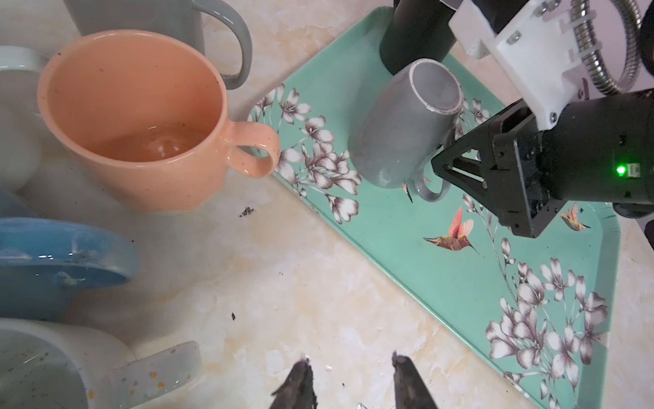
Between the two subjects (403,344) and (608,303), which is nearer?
(403,344)

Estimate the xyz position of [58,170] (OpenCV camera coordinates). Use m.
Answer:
(-0.200, -0.024, 0.239)

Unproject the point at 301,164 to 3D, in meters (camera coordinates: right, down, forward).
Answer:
(-0.023, -0.037, 0.293)

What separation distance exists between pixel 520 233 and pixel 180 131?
0.27 metres

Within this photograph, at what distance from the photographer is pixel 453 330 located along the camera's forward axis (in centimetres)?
26.6

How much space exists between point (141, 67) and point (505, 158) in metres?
0.24

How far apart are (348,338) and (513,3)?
247mm

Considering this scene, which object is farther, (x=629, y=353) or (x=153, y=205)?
(x=629, y=353)

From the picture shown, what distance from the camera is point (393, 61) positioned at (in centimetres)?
36.3

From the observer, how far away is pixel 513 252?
328 mm

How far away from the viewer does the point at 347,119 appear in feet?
1.08

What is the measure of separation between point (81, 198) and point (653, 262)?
707mm

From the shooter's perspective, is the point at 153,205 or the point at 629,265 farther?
the point at 629,265

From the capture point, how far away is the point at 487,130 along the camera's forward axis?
18.3 cm

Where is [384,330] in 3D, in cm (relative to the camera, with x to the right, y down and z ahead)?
(5.3, 10.7, 26.1)

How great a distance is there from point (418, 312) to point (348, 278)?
7.6cm

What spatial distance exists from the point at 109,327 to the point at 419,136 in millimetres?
266

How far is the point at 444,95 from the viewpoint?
246 millimetres

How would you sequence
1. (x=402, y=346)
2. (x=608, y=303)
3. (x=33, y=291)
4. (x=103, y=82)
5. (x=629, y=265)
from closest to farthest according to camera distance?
1. (x=33, y=291)
2. (x=103, y=82)
3. (x=402, y=346)
4. (x=608, y=303)
5. (x=629, y=265)

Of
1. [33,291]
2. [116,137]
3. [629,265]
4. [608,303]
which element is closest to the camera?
[33,291]

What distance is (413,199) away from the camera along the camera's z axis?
1.031 ft

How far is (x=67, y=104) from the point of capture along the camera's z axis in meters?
0.18

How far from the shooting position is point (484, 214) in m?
0.34
